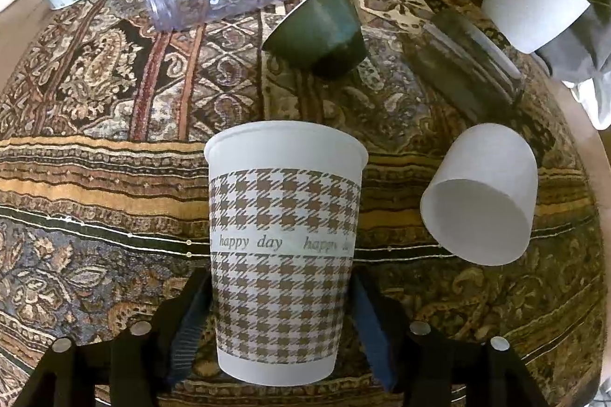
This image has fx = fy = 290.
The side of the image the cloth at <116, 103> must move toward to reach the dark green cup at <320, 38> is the right.
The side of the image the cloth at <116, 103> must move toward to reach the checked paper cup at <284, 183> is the right.
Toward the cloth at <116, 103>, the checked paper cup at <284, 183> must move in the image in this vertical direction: up.
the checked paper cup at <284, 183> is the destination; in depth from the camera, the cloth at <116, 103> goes closer
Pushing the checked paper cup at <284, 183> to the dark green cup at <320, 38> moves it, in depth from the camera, farther
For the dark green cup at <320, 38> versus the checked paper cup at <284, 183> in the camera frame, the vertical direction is up.
